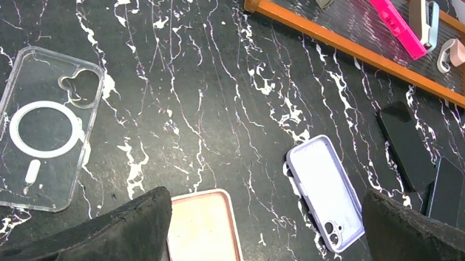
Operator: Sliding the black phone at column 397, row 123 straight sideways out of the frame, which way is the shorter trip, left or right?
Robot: Right.
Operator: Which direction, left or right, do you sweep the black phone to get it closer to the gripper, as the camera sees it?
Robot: Left.
